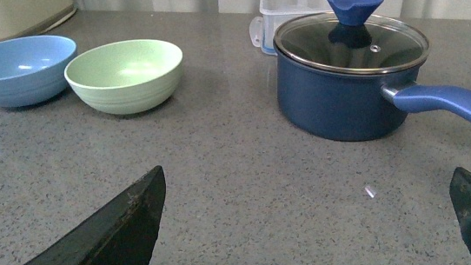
Question: How far must the fingertips go to be at the green bowl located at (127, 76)?
A: 5.2 centimetres
B: 10.5 centimetres
C: 21.4 centimetres
D: 43.4 centimetres
Answer: D: 43.4 centimetres

